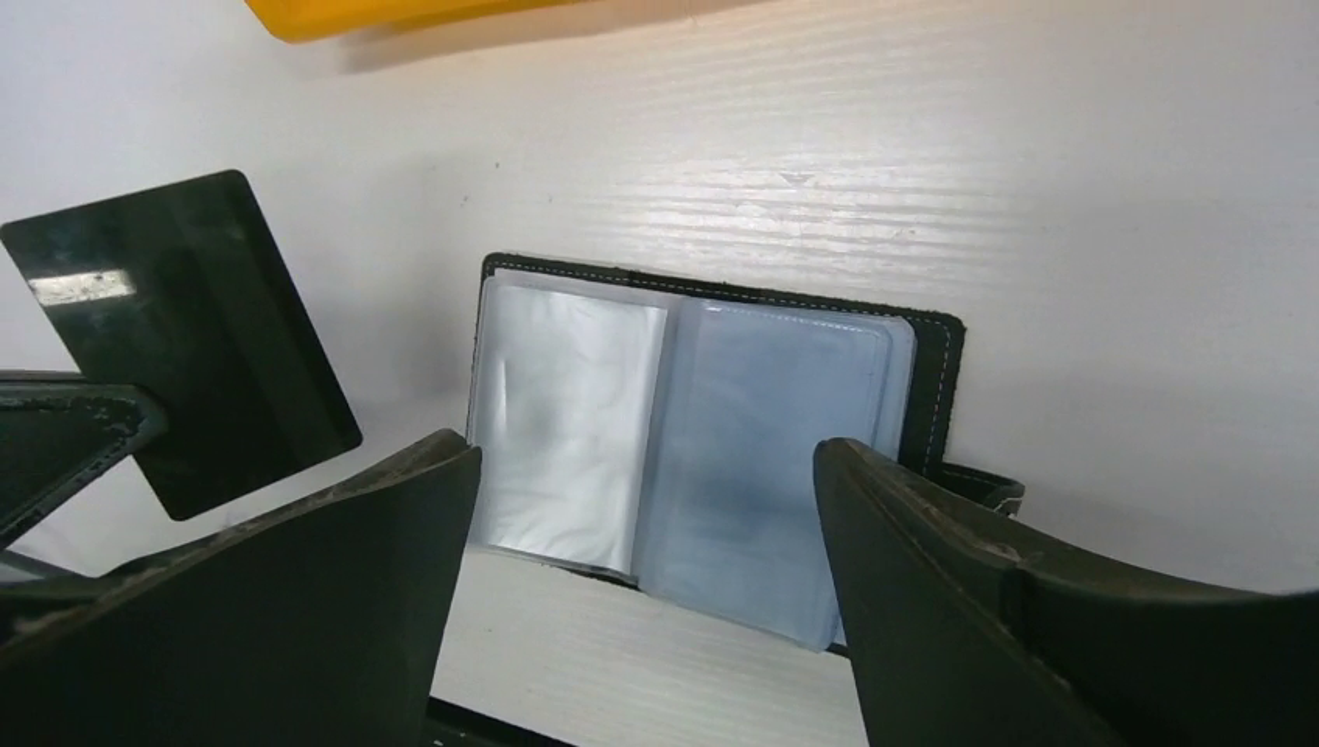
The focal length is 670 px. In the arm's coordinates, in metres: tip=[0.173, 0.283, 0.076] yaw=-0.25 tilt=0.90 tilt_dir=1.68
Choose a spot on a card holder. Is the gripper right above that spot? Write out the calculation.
Card holder: pixel (666, 388)
Going straight down, the gripper lands at: (721, 423)
Offset right in the picture ≈ -0.018 m
Offset up in the picture ≈ 0.011 m
Picture right, in the arm's axes = (cos(yaw), sin(yaw)) = (cos(-0.25), sin(-0.25)) = (0.969, -0.247)
Picture up, in the arm's axes = (-sin(yaw), cos(yaw)) = (0.247, 0.969)
Move = offset right × picture right + offset up × picture up = -0.018 × (0.969, -0.247) + 0.011 × (0.247, 0.969) = (-0.015, 0.015) m
Target = tip + move = (0.173, 0.283) + (-0.015, 0.015) = (0.158, 0.298) m
Length of the move = √((-0.015)² + 0.015²) = 0.021 m
Lined up (within 0.02 m)? 0.021 ≥ 0.02, so no
